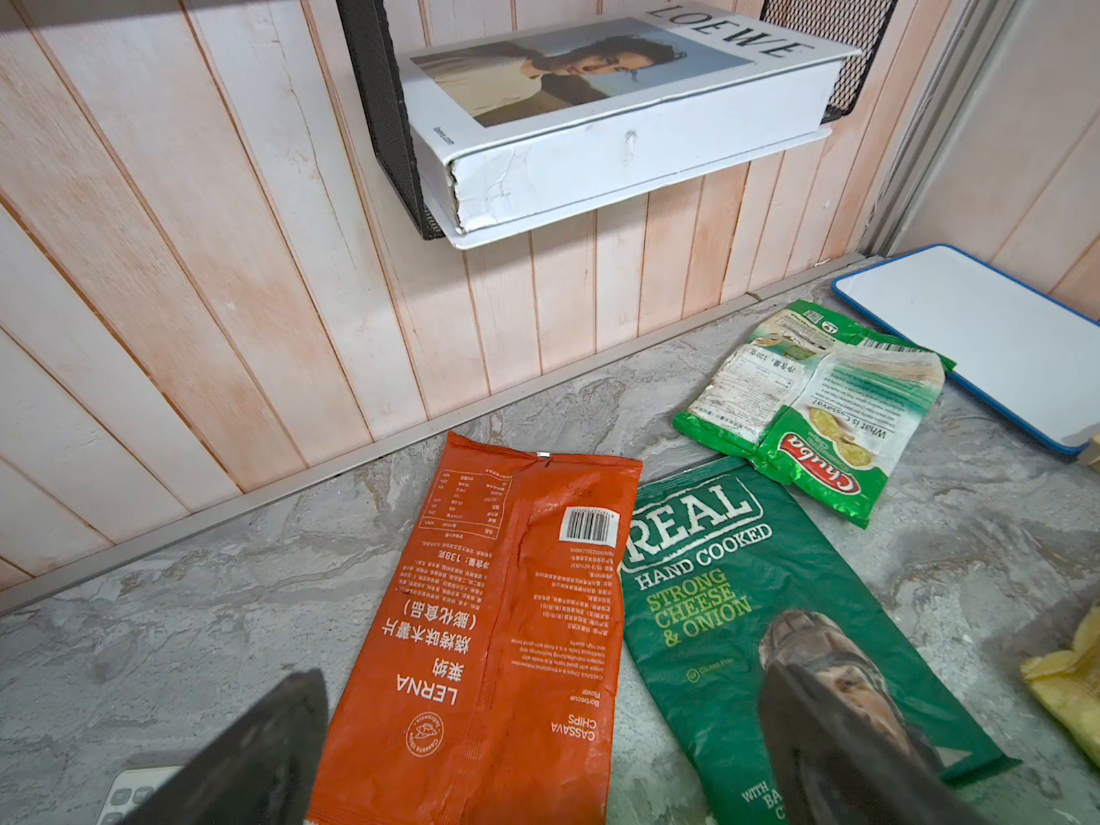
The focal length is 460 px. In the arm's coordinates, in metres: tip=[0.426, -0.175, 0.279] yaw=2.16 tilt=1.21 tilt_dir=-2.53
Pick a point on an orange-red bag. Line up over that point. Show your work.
Orange-red bag: pixel (475, 714)
Where the gripper would land: (566, 810)
Error right in the picture ≈ -0.062 m
Error up in the picture ≈ 0.050 m
Picture right, in the arm's axes = (cos(yaw), sin(yaw)) = (cos(2.16), sin(2.16)) = (-0.556, 0.831)
Picture up, in the arm's axes = (-sin(yaw), cos(yaw)) = (-0.831, -0.556)
Move = error right × picture right + error up × picture up = -0.062 × (-0.556, 0.831) + 0.050 × (-0.831, -0.556) = (-0.007, -0.079) m
Target = tip + move = (0.426, -0.175) + (-0.007, -0.079) = (0.419, -0.254) m
Length of the move = √((-0.007)² + (-0.079)²) = 0.079 m
Lined up before the move (within 0.02 m)? 0.079 ≥ 0.02, so no
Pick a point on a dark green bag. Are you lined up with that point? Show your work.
Dark green bag: pixel (741, 588)
Where the gripper would land: (566, 810)
Error right in the picture ≈ 0.140 m
Error up in the picture ≈ 0.127 m
Picture right, in the arm's axes = (cos(yaw), sin(yaw)) = (cos(2.16), sin(2.16)) = (-0.556, 0.831)
Picture up, in the arm's axes = (-sin(yaw), cos(yaw)) = (-0.831, -0.556)
Move = error right × picture right + error up × picture up = 0.140 × (-0.556, 0.831) + 0.127 × (-0.831, -0.556) = (-0.183, 0.046) m
Target = tip + move = (0.426, -0.175) + (-0.183, 0.046) = (0.243, -0.129) m
Length of the move = √((-0.183)² + 0.046²) = 0.189 m
Lined up (within 0.02 m)? 0.189 ≥ 0.02, so no
